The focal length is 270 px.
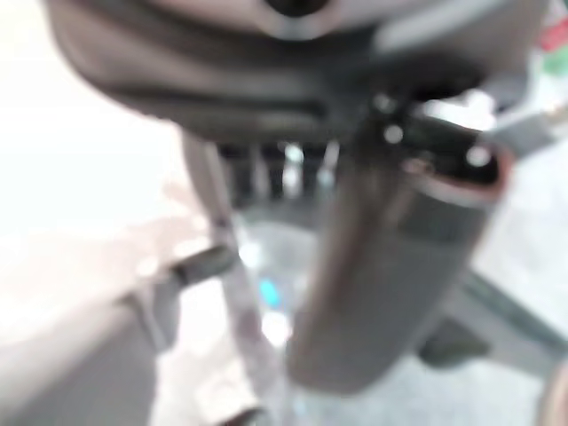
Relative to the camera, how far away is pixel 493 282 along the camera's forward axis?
0.654 feet

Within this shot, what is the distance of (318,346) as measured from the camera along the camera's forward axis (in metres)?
0.083

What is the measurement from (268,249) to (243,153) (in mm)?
78

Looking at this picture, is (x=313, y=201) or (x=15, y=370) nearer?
(x=15, y=370)

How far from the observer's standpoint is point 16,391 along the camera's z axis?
83 mm

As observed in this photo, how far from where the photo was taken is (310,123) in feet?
0.195

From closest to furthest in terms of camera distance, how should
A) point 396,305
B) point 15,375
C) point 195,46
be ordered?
point 195,46 < point 396,305 < point 15,375

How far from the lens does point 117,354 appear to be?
0.134 meters

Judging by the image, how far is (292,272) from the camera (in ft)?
0.555

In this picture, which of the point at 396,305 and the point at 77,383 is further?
the point at 77,383

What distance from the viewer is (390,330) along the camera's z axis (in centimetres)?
6.8

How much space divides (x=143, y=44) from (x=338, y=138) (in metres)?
0.042

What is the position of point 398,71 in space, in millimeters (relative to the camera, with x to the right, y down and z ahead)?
(17, -26, 46)

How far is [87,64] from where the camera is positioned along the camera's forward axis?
0.050 meters

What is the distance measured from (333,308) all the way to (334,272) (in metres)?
0.011

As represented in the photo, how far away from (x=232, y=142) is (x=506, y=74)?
6.4cm

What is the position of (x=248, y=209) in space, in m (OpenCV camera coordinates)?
(-0.030, -0.009, 0.169)

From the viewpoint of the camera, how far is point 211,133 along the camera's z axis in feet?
0.233

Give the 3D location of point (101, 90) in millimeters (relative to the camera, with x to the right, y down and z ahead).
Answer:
(-41, -27, 56)

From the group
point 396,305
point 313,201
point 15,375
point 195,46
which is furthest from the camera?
point 313,201

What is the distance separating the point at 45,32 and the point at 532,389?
2.741 ft

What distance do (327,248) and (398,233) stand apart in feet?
0.070

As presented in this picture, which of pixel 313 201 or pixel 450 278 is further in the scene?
pixel 313 201
